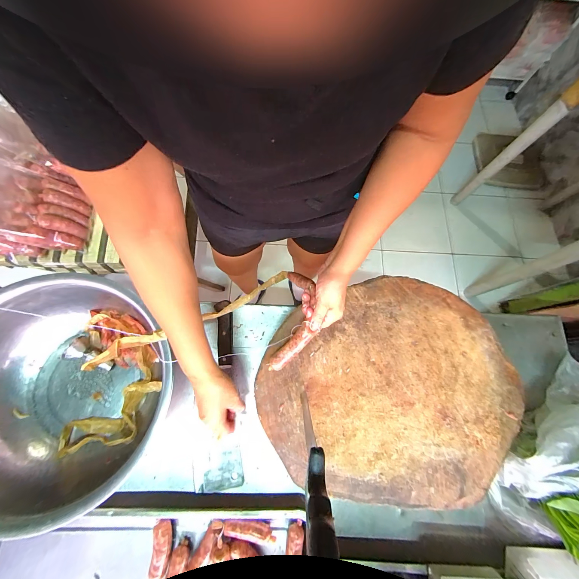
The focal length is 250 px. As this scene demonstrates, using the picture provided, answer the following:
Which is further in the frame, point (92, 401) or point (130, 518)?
point (92, 401)

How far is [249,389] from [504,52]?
598mm

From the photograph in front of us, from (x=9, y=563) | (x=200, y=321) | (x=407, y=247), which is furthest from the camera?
(x=407, y=247)

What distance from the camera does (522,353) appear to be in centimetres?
57.4

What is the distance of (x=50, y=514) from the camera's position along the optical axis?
36.0cm

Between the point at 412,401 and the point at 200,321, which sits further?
the point at 412,401

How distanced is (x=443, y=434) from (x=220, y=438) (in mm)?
414

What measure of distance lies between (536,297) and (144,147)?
1531mm

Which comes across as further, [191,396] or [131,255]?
[191,396]

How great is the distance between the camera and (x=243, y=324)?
56.6 centimetres

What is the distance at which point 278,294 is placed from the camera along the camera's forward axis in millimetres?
1320

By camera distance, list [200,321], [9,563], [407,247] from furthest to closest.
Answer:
[407,247]
[9,563]
[200,321]

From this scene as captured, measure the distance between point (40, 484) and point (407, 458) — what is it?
612 millimetres

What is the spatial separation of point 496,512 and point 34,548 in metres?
0.840

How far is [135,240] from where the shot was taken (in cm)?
30.9

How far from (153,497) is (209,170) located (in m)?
0.575

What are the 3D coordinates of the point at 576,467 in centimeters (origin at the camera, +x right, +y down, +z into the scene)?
(41.0, 25.5, 36.0)

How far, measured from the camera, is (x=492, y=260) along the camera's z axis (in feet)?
4.313

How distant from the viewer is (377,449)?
0.430m

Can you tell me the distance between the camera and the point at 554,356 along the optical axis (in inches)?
21.43

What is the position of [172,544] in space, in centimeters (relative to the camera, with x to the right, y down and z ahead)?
(-20.7, 44.9, 44.4)

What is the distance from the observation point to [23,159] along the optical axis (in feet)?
1.540

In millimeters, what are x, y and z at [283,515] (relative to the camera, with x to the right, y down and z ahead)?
(-11, 400, 446)
